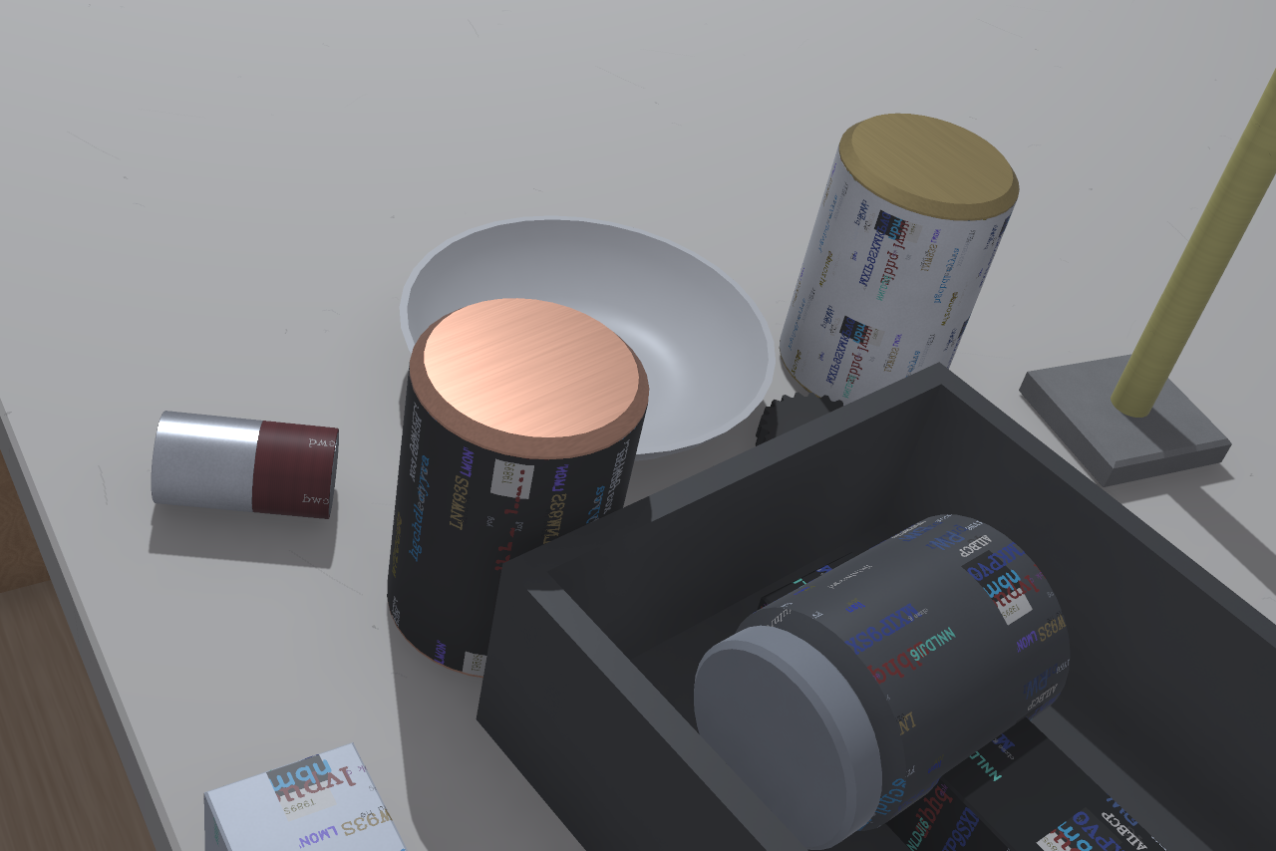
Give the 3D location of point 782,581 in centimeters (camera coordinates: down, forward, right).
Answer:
(5.8, 56.4, 5.4)

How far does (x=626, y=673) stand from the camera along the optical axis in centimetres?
42.5

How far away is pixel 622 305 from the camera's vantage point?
2.181 feet

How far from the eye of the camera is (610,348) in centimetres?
47.6

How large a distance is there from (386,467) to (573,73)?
334mm

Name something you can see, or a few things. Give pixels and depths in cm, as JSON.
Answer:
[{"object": "battery", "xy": [244, 464], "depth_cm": 52.5}]

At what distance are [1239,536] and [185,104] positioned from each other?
524mm

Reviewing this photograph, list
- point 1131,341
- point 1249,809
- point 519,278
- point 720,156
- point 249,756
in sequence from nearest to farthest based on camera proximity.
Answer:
point 249,756 → point 1249,809 → point 519,278 → point 1131,341 → point 720,156

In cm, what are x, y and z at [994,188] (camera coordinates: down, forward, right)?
(-9.3, 59.4, 13.9)

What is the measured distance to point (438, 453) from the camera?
45.1 cm

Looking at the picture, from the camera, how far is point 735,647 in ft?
1.489

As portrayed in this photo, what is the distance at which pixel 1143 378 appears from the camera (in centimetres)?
64.6

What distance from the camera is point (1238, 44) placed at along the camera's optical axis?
102.1 centimetres

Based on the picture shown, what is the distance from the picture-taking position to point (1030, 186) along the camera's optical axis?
825 millimetres

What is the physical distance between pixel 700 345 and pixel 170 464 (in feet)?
0.758

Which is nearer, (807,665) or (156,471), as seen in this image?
(807,665)

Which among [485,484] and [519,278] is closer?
[485,484]

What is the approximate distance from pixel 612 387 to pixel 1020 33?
0.618 m
